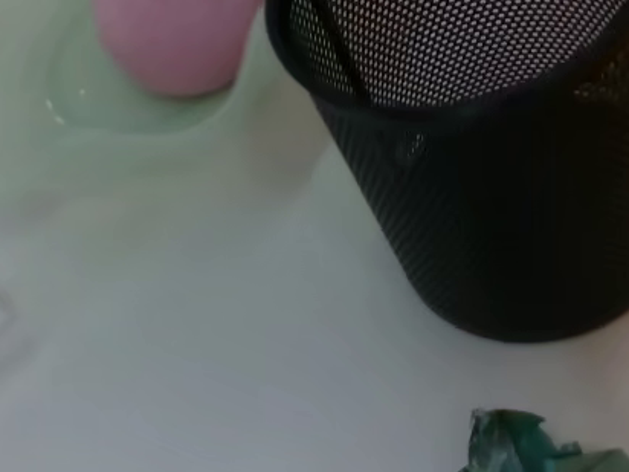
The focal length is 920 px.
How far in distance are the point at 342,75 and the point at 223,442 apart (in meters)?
0.110

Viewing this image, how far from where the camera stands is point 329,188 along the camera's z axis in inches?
11.69

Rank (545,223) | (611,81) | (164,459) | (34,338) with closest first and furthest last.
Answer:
(611,81) → (545,223) → (164,459) → (34,338)

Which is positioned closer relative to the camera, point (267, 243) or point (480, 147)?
point (480, 147)

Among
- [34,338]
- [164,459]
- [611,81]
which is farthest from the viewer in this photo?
[34,338]

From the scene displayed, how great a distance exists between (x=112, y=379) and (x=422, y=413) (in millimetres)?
100

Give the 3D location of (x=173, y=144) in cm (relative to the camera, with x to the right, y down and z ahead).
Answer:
(-5.0, -3.2, 32.6)

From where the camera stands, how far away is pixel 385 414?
0.251m

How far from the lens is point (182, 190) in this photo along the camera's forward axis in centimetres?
31.9

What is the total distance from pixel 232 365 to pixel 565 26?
0.438 feet

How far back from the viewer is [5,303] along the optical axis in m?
0.319

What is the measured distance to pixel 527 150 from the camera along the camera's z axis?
176 millimetres

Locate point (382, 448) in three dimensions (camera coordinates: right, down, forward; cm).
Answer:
(1.8, 5.6, 24.6)

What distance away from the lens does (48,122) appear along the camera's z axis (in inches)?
13.84

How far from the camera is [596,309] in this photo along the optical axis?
0.234 metres

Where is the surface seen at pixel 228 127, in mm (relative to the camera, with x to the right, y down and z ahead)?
(-30, -38, 325)

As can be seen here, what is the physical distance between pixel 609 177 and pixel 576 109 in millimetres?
29

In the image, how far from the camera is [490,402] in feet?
0.796

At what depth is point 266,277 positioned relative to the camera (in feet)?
0.943

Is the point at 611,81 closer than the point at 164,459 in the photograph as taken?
Yes

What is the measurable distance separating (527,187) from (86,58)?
228mm

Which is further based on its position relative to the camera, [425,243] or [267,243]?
[267,243]

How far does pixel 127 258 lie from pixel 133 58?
68 mm
